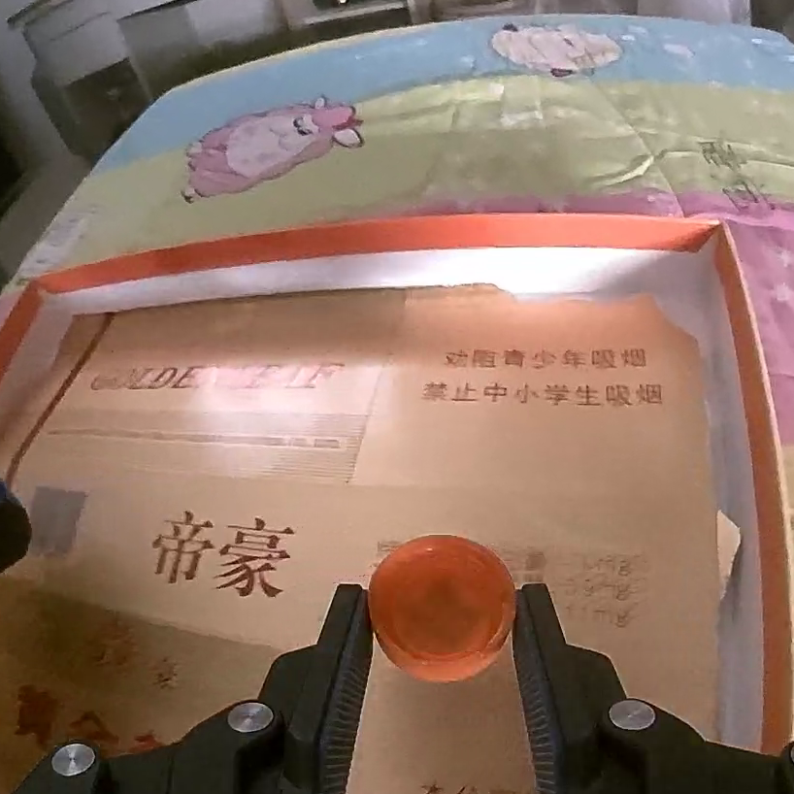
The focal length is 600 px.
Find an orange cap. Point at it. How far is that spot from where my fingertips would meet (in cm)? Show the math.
Where the fingertips would meet: pixel (451, 612), depth ≈ 12.9 cm
Orange cap: pixel (444, 595), depth ≈ 11.8 cm
Forward = object depth - fingertip depth = 11.8 - 12.9 = -1.1 cm
Right of the fingertips ≈ -0.2 cm
Down from the fingertips ≈ -0.7 cm
Distance = sqrt(forward^2 + right^2 + down^2) = sqrt((-1.1)^2 + (-0.2)^2 + (-0.7)^2) = 1.3 cm
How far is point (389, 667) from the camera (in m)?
0.145
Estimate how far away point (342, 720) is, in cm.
8.3
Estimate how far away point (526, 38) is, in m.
0.344
